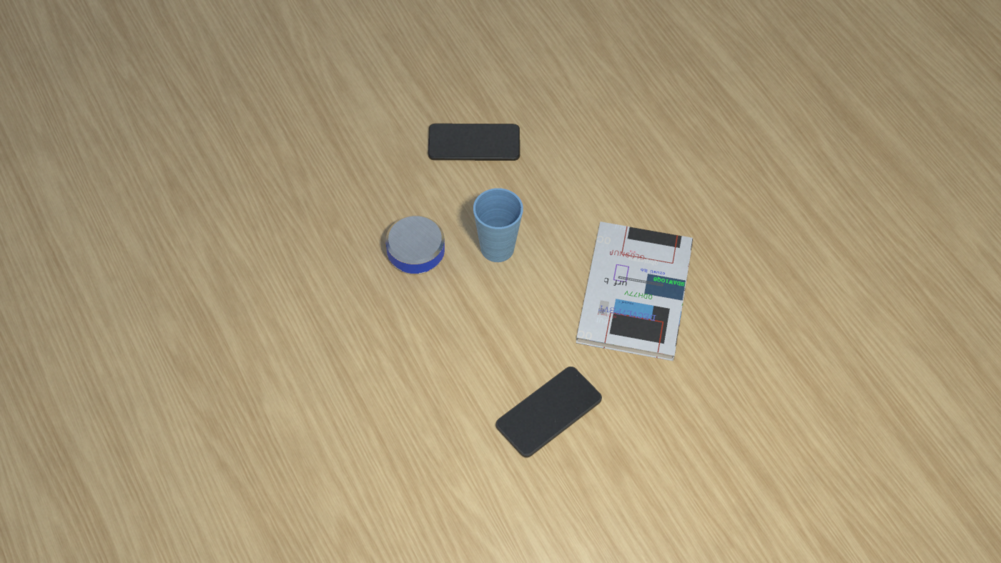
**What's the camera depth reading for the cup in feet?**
~6.5 feet

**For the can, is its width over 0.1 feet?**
Yes

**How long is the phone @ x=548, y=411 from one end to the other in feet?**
~0.5 feet

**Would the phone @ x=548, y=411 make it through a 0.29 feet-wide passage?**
Yes

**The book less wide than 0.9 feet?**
Yes

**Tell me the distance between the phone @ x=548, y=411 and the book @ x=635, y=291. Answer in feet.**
~0.7 feet

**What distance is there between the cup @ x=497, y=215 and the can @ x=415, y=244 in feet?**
~0.4 feet

